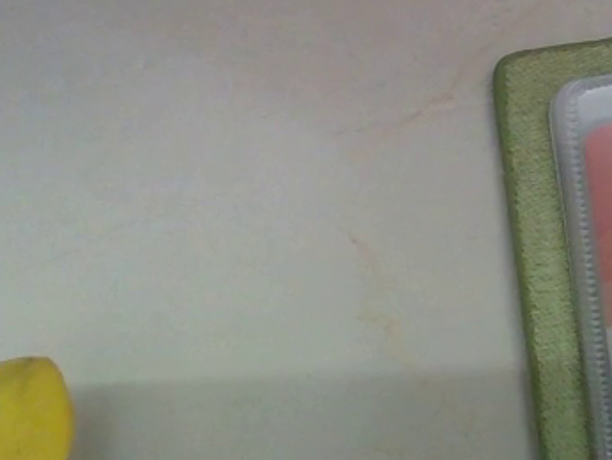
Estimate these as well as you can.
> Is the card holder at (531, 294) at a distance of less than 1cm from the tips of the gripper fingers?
No
